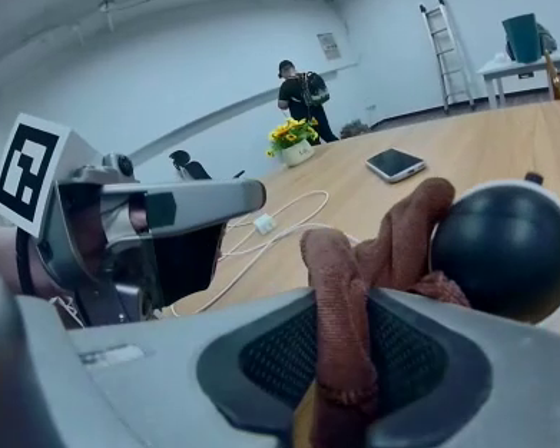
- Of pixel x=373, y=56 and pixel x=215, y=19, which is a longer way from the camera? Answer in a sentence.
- That's pixel x=373, y=56.
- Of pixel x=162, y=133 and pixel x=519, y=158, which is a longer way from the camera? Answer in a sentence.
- That's pixel x=162, y=133.
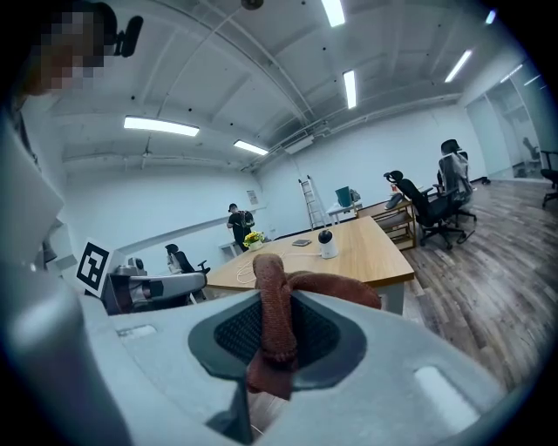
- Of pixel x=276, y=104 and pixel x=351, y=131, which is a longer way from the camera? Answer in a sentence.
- That's pixel x=351, y=131.
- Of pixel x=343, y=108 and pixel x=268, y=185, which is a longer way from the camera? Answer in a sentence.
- That's pixel x=268, y=185.
